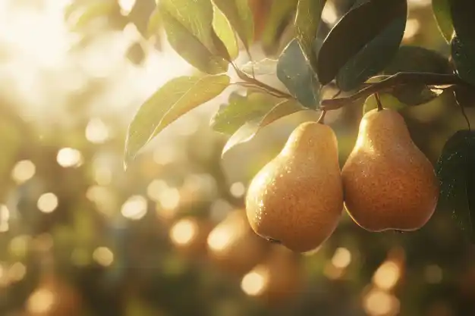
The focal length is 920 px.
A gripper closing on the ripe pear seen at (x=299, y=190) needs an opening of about 2.7 inches.
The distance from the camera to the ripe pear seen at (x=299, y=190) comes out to 26.8 inches.
